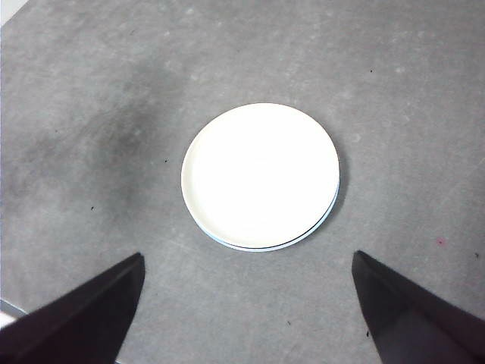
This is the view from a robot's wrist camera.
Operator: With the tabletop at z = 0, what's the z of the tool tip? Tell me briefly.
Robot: To bring its tips level with the tabletop, the hand must descend 11.2 inches.
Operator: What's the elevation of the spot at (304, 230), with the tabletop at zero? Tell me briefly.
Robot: Measured up from the tabletop, the spot at (304, 230) is at 0.6 inches.
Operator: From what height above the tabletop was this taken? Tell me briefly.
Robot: The lens's height over the tabletop is 15.9 inches.
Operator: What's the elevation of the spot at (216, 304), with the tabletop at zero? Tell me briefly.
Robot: The spot at (216, 304) is 0.0 inches above the tabletop.
